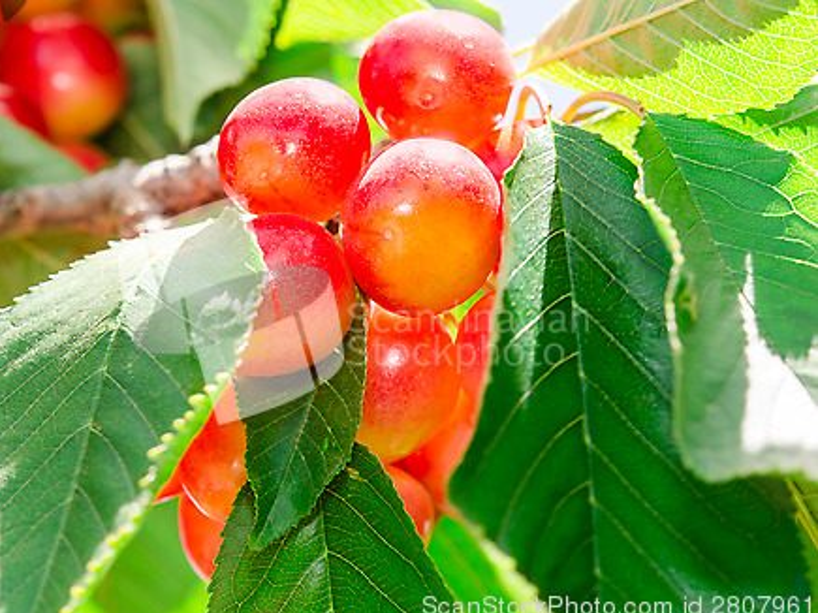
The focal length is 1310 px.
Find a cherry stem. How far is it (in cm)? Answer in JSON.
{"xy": [602, 96], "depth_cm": 19.3}
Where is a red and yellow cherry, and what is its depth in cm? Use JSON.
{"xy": [424, 226], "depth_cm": 16.3}
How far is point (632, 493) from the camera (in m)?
0.145
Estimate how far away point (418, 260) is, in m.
0.163
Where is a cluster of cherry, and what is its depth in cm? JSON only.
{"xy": [380, 252], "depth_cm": 16.4}
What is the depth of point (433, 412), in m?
0.176
